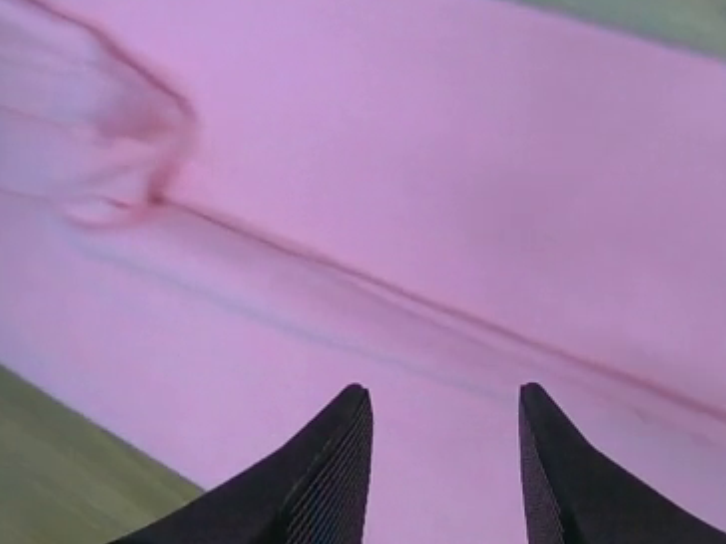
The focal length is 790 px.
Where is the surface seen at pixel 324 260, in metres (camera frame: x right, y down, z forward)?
(-0.012, -0.004, 0.265)

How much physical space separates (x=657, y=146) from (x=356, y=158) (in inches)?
3.71

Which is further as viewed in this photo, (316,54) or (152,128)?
(152,128)

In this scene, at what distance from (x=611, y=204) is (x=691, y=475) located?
0.079m

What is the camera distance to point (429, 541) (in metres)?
0.259

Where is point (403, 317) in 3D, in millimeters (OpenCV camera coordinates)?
(13, 15, 251)

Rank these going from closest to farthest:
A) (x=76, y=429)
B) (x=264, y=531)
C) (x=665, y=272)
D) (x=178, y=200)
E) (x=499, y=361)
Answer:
(x=264, y=531) → (x=665, y=272) → (x=499, y=361) → (x=178, y=200) → (x=76, y=429)

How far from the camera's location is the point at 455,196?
0.773 ft

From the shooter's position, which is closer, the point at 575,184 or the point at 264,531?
the point at 264,531

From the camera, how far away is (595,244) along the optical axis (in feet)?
0.704

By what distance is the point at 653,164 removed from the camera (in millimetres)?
203

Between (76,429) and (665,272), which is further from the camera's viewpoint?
(76,429)

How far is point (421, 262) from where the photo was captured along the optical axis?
0.803ft

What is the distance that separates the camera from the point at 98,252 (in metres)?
0.321

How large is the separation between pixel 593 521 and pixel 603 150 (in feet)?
0.490

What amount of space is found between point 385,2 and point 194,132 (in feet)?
0.282

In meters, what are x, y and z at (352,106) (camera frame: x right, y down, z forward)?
(-0.003, -0.052, 0.251)

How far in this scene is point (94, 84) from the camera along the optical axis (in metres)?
0.308

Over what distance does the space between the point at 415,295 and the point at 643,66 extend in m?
0.096

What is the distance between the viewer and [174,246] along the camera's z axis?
0.298 meters

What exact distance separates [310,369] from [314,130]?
0.080 meters

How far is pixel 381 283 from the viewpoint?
9.99 inches

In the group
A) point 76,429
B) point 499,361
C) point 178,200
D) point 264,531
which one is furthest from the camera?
point 76,429
